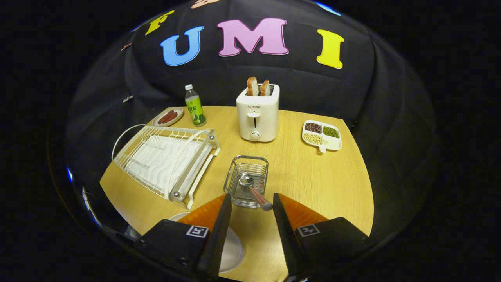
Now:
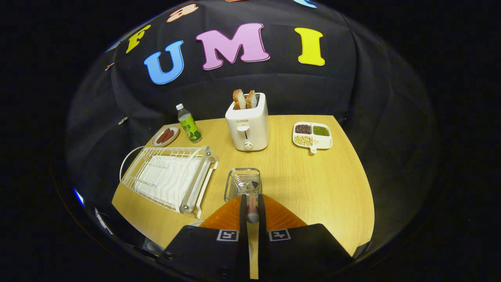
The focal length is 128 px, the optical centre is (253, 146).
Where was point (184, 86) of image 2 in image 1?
[196, 70]
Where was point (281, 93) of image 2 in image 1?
[294, 89]
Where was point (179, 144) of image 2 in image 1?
[181, 126]
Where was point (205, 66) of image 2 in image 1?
[221, 53]
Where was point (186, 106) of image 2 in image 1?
[195, 88]
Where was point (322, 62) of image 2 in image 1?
[340, 66]
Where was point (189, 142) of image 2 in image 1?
[191, 126]
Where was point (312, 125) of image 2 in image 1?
[322, 125]
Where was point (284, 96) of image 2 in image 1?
[297, 93]
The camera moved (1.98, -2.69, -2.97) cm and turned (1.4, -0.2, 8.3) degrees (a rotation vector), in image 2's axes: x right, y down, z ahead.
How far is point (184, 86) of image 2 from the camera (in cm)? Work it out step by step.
Same point in image 1: (196, 70)
Lens distortion: too large to triangulate
Estimated depth ~ 58.9 cm
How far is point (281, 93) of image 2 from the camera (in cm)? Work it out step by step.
Same point in image 1: (294, 89)
Lens distortion: too large to triangulate
Estimated depth ~ 62.6 cm
